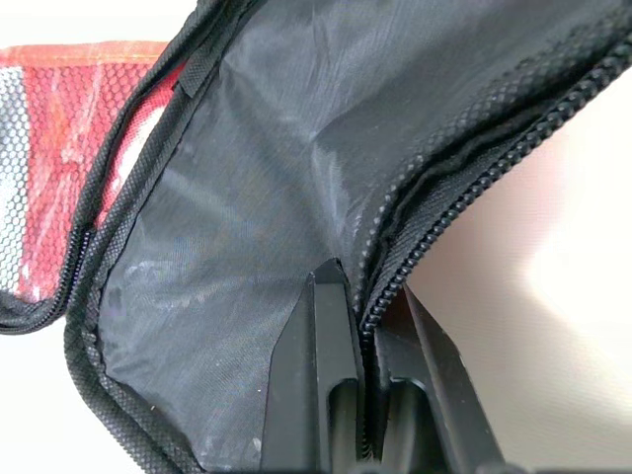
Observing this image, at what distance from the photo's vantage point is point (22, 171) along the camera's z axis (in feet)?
0.576

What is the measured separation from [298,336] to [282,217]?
0.057m

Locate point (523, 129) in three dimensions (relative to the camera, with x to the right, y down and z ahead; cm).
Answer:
(3.4, -1.7, 6.2)

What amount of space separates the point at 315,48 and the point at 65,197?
0.407 feet

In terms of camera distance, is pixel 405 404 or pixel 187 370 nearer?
pixel 405 404

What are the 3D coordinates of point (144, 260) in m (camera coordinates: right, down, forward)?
(-0.061, 0.009, 0.142)

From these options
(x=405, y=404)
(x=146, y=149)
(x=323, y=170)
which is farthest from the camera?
(x=146, y=149)

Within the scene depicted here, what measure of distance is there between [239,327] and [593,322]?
0.091 metres

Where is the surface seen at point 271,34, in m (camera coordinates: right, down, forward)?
(-0.014, -0.070, 0.134)

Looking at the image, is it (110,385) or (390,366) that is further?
(110,385)

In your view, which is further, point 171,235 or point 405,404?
point 171,235

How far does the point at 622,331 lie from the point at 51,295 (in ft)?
0.655

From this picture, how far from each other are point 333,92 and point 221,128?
44 millimetres

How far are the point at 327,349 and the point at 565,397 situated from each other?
68 millimetres

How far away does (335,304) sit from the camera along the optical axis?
0.070m

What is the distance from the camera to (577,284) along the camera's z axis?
0.315 ft

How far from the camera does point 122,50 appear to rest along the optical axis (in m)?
0.162

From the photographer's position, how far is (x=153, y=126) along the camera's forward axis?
15.2 centimetres

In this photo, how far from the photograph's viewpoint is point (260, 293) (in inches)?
4.50

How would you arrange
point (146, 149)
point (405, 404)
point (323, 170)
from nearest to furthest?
point (405, 404)
point (323, 170)
point (146, 149)

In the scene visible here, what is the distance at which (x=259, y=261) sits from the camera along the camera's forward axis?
0.118m

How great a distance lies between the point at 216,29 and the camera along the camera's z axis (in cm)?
14.4

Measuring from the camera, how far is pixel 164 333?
0.129m
